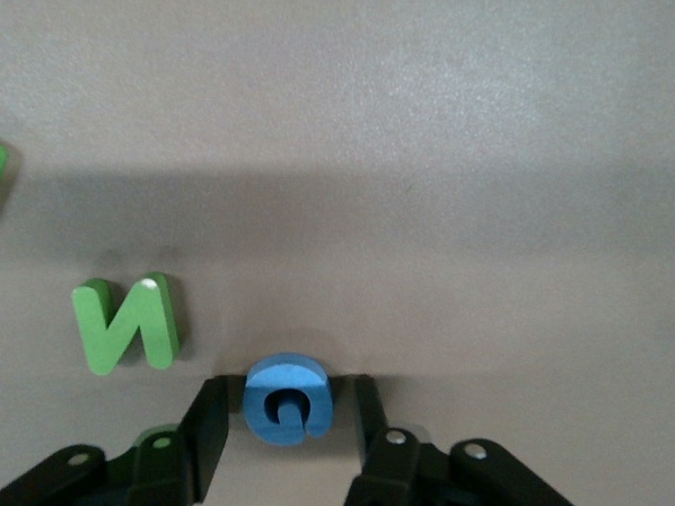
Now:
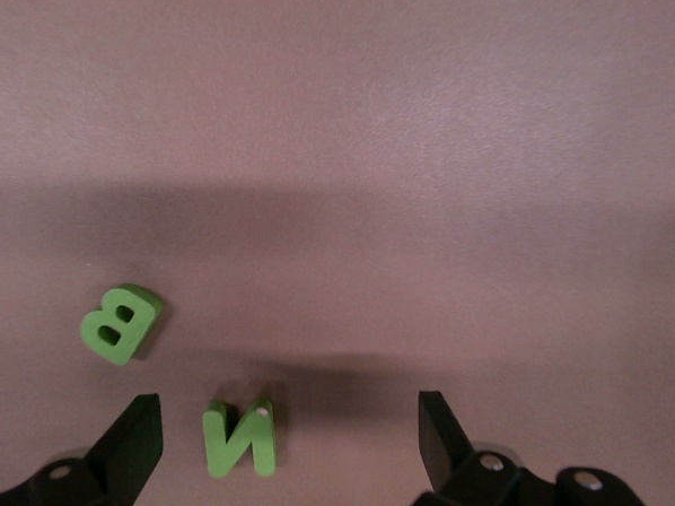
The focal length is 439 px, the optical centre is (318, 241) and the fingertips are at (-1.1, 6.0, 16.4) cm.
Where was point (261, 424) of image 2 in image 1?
[149, 300]
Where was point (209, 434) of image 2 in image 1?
[82, 317]
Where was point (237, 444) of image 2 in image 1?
[121, 329]
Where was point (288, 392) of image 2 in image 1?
[186, 266]
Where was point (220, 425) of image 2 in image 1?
[96, 305]
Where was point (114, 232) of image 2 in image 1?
out of view
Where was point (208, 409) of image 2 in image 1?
[79, 286]
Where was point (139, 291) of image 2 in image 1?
out of view
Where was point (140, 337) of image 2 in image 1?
out of view
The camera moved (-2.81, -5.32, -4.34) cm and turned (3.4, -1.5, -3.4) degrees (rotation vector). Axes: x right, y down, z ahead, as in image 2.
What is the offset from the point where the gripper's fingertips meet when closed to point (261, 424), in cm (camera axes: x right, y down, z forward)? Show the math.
Same point in image 1: (149, 300)
Lens distortion: small
Corrected for the turn = (149, 300) rotated by (-3.4, 1.5, 3.4) degrees = (157, 316)
Parallax in y = 316 − 424 = -108 px
Pixels from centre = 316 − 241 = 75 px
Depth = (focal length × move down − pixels from centre × move ahead) ÷ parallax = (439 × (-5.32) − 75 × (-4.34)) ÷ (-108) = (-2335.48 − (-325.5)) ÷ (-108) = -2009.98 ÷ (-108) = 18.6 cm
Right of the camera = (x − centre x) × depth ÷ focal length = (261 − 318) × 18.6 ÷ 439 = -2.4 cm
Down from the camera = (y − centre y) × depth ÷ focal length = (424 − 241) × 18.6 ÷ 439 = 7.8 cm
From the fingertips = (right, down, depth) − fingertips = (-2.4, 7.8, 18.6) − (-1.1, 6.0, 16.4) = (-1.3, 1.8, 2.2) cm
Between the fingers? no
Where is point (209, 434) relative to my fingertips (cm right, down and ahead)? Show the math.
Same point in image 1: (82, 317)
Lens distortion: small
Corrected for the turn = (82, 317) rotated by (-3.4, 1.5, 3.4) degrees = (89, 329)
Parallax in x = 89 − 209 = -120 px
Pixels from centre = 89 − 318 = -229 px
Depth = (focal length × move right − pixels from centre × move ahead) ÷ parallax = (439 × (-2.81) − (-229) × (-4.34)) ÷ (-120) = (-1233.59 − 993.86) ÷ (-120) = -2227.45 ÷ (-120) = 18.6 cm
Right of the camera = (x − centre x) × depth ÷ focal length = (209 − 318) × 18.6 ÷ 439 = -4.6 cm
Down from the camera = (y − centre y) × depth ÷ focal length = (434 − 241) × 18.6 ÷ 439 = 8.2 cm
From the fingertips = (right, down, depth) − fingertips = (-4.6, 8.2, 18.6) − (-1.1, 6.0, 16.4) = (-3.5, 2.2, 2.2) cm
Between the fingers? no
